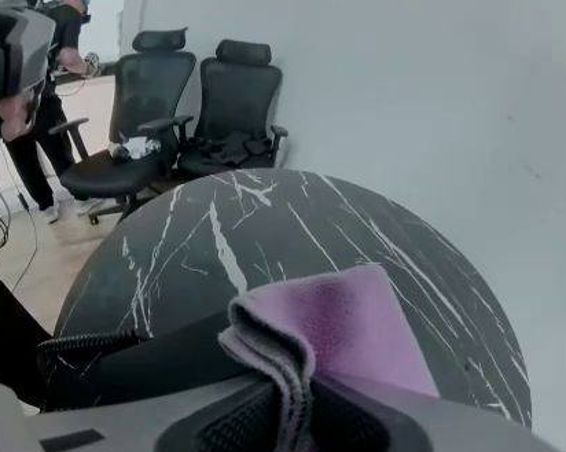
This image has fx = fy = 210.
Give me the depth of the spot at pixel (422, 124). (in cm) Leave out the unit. 56.6
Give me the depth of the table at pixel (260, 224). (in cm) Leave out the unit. 34.1
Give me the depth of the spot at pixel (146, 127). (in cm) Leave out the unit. 76.6
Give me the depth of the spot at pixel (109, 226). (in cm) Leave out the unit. 121.3
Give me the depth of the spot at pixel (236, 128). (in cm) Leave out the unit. 137.1
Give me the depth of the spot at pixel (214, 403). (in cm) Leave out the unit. 5.6
